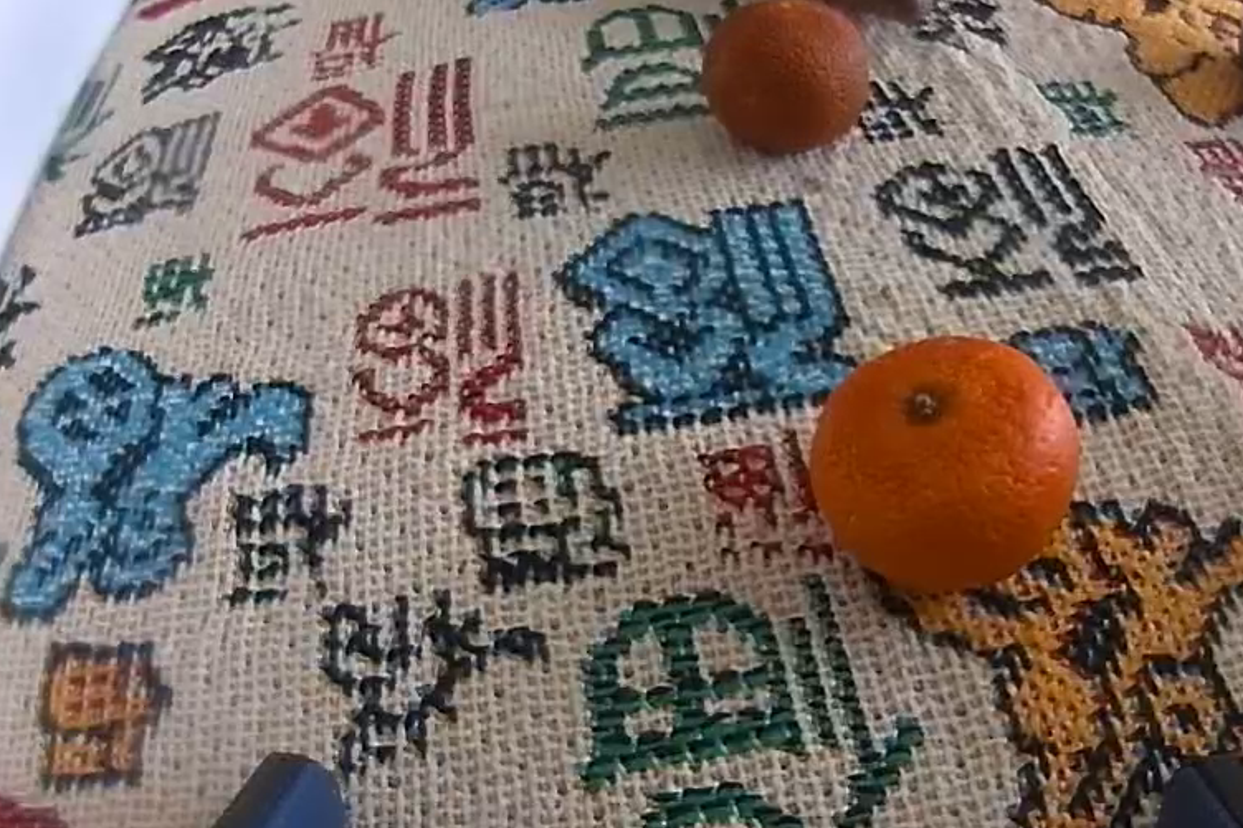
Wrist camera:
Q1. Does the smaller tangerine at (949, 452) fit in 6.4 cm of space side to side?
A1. yep

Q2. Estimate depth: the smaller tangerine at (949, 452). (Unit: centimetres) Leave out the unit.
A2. 11.6

